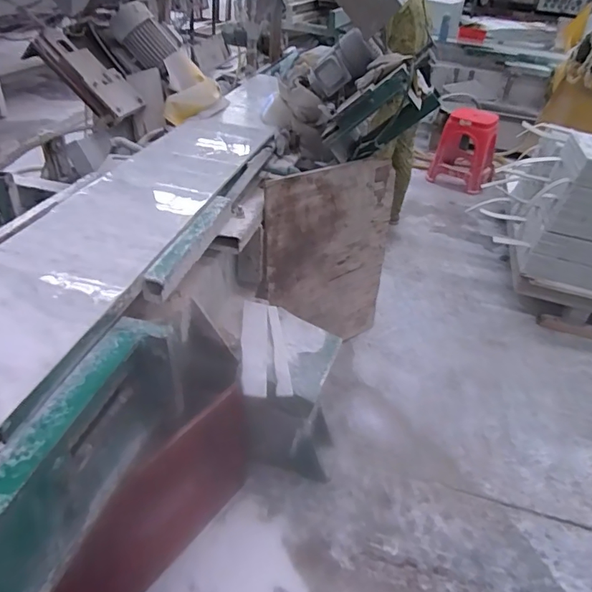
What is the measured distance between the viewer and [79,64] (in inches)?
57.24

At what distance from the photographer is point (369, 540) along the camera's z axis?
51.48 inches

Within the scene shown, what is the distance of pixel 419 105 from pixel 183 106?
2.593 ft

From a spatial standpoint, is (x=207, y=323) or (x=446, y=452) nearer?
(x=207, y=323)

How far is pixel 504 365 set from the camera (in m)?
1.730

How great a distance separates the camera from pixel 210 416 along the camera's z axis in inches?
44.80

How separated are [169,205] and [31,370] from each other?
1.732 ft

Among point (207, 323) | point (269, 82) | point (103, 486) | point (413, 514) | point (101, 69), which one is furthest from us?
point (269, 82)

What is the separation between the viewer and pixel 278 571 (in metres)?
1.252

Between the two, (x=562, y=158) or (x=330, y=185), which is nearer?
(x=330, y=185)

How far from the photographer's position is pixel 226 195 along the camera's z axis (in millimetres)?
1214

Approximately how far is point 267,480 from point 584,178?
57.35 inches

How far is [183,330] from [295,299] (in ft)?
1.561

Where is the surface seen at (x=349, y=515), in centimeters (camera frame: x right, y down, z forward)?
(15.1, 59.3, 135.5)

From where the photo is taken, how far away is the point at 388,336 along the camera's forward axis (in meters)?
1.847

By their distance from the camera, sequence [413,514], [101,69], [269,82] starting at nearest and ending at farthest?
[413,514] < [101,69] < [269,82]

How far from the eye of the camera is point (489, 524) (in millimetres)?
1346

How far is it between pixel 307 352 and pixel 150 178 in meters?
0.638

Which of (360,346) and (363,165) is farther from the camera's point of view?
(360,346)

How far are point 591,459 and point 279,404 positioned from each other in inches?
41.55

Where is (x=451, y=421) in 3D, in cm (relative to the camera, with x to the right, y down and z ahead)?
(49.4, 39.2, 150.9)

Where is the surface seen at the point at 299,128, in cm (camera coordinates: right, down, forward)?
(1.2, -58.5, 158.1)

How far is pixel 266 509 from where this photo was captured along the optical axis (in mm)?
1364
